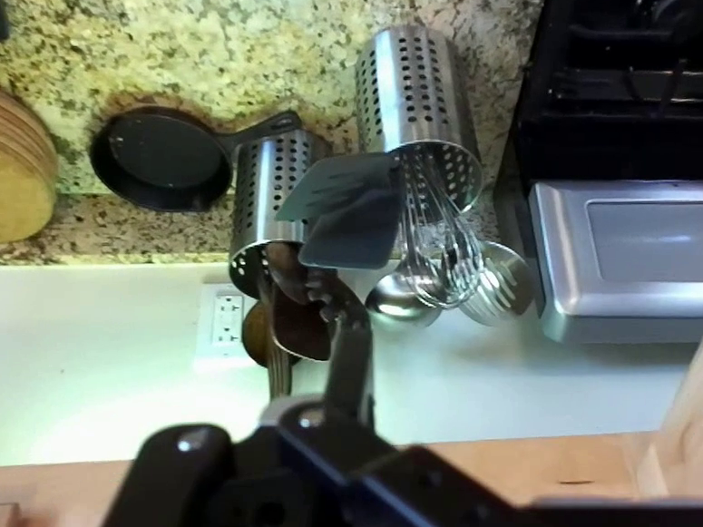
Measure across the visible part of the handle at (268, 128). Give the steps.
True size ≈ 9.9 cm
Edge pixels: (221, 145), (299, 118)
Apparent size = √((299 - 221)² + (145 - 118)²) = 83 px
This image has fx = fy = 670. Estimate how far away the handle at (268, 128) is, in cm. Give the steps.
Depth = focal length · true size / apparent size = 670 · 9.9 / 83 = 79.9 cm
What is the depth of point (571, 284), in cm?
68.6
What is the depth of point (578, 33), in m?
0.705
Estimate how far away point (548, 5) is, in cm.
68.6
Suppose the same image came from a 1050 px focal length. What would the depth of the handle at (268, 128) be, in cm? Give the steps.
Depth = focal length · true size / apparent size = 1050 · 9.9 / 83 = 125.2 cm
